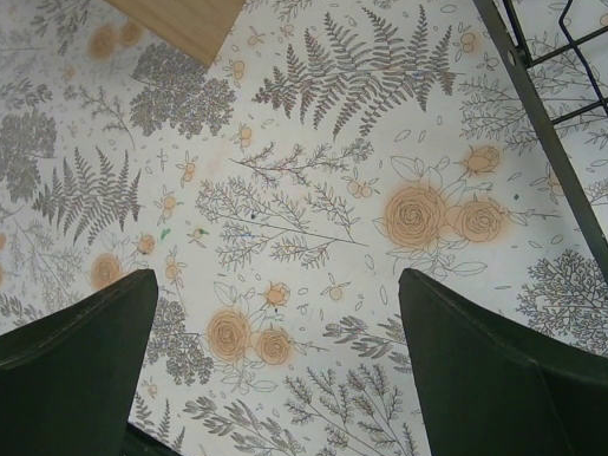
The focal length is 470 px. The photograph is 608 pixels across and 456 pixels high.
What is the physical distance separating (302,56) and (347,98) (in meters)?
0.055

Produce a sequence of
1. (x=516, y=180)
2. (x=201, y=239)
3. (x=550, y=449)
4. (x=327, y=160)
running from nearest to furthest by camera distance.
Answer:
(x=550, y=449)
(x=516, y=180)
(x=327, y=160)
(x=201, y=239)

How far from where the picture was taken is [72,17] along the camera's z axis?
1.595 ft

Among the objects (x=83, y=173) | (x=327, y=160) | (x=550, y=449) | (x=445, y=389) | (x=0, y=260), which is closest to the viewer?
(x=550, y=449)

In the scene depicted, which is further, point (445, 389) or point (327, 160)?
point (327, 160)

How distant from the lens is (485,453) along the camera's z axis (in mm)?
89

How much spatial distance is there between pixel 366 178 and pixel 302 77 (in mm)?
99

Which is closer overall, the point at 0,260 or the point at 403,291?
the point at 403,291

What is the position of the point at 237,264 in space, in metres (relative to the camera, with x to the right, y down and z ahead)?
(-0.053, 0.029, 0.371)

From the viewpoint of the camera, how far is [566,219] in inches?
11.03

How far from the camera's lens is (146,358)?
400 mm

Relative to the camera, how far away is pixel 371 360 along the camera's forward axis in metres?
0.320

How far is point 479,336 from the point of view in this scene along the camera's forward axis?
92 mm

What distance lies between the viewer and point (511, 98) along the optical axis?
0.978 ft

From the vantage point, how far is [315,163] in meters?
0.351

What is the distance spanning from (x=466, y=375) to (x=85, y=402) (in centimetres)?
7.9

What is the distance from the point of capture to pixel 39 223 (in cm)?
47.7

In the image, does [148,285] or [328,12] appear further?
[328,12]

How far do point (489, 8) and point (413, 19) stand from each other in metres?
0.087

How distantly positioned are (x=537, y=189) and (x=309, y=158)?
0.509 feet

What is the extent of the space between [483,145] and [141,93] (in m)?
0.310

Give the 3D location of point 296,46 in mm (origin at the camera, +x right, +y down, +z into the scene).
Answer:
(-6, -144, 366)

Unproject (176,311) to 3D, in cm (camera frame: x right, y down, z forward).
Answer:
(-10.9, 7.1, 39.2)
